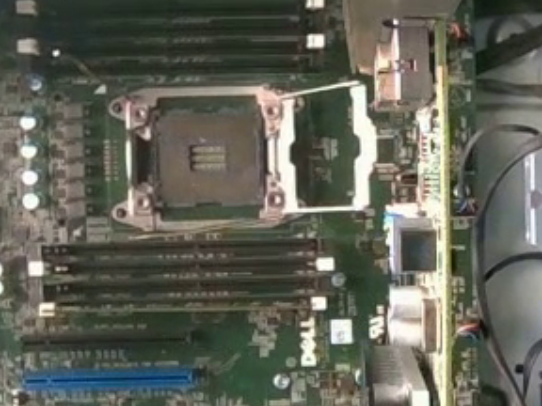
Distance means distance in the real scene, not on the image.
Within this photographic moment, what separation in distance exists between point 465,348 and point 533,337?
1.68 inches

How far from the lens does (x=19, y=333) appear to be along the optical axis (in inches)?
16.31

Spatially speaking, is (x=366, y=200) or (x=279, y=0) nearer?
(x=366, y=200)

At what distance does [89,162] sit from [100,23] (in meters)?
0.074

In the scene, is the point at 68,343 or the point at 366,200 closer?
the point at 366,200

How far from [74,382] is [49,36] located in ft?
0.599

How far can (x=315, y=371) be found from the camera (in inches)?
15.61

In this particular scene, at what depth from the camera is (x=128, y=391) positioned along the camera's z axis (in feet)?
1.335

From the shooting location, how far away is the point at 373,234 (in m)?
0.395

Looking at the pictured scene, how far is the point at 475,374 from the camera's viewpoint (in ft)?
1.272

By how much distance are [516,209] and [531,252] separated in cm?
2.5

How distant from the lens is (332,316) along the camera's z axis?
15.59 inches

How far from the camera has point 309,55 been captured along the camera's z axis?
1.298ft

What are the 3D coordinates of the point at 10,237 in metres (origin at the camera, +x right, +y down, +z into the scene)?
(-0.137, 0.019, 0.416)

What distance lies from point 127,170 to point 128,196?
1.4 cm

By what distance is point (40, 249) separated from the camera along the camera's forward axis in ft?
1.353

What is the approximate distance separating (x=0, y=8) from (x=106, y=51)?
0.059m

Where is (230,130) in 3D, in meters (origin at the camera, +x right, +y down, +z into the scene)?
(-0.020, -0.038, 0.403)

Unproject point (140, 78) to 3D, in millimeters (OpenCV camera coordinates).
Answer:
(-68, -66, 410)

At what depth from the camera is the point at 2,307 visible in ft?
1.362
